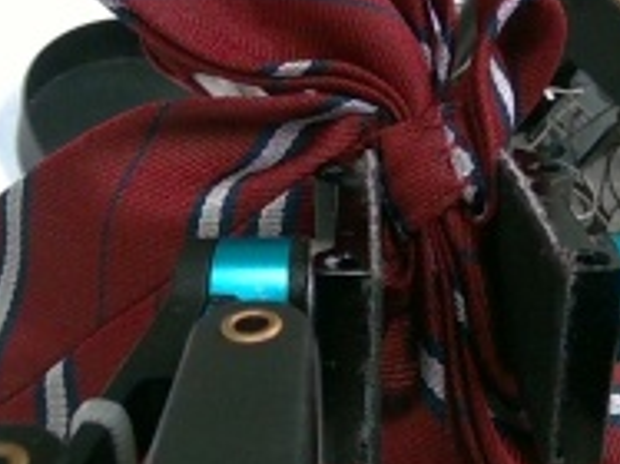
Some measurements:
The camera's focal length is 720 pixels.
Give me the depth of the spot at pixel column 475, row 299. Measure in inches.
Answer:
It's 3.7 inches away.
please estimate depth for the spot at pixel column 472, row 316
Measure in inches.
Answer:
Maybe 3.7 inches.
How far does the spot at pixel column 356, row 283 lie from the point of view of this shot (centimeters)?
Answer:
The spot at pixel column 356, row 283 sits about 8.0 centimeters away.
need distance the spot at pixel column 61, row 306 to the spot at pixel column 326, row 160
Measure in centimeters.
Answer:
Around 4.7 centimeters.
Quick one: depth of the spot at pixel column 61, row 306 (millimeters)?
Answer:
Close to 112 millimeters.
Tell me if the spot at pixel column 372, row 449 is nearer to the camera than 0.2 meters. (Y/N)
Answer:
Y
